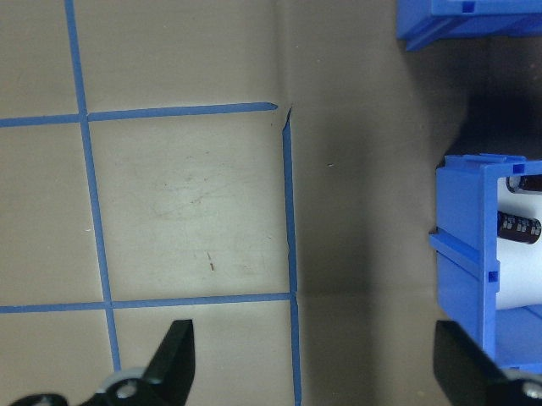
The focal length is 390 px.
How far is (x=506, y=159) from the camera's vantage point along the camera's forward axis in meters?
0.354

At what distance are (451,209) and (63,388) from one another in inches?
21.55

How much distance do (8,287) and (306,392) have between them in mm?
414

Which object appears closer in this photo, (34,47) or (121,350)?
(34,47)

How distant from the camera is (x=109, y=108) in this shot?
0.464 m

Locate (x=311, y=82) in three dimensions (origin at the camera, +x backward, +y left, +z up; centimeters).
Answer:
(-45.6, -4.3, 14.1)

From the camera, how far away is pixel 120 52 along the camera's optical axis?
0.453 metres

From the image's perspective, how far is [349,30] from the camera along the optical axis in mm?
445

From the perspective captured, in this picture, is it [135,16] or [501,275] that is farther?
[501,275]

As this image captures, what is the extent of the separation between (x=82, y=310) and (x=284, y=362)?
27.1 cm

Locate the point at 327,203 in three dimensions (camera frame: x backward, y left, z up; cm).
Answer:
(-48.0, -6.5, 0.0)

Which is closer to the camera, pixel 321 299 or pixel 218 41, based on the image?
pixel 218 41

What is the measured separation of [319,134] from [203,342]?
1.006ft

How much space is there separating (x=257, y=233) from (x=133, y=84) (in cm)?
23.1

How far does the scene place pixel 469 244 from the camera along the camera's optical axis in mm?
399

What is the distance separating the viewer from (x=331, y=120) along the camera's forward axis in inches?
18.22

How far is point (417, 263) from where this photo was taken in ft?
1.611

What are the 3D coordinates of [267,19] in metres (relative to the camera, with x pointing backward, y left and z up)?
(-0.445, 0.008, 0.209)

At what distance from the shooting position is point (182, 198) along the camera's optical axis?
1.579 ft

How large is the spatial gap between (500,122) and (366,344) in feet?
1.049

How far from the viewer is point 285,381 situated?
52.2 cm
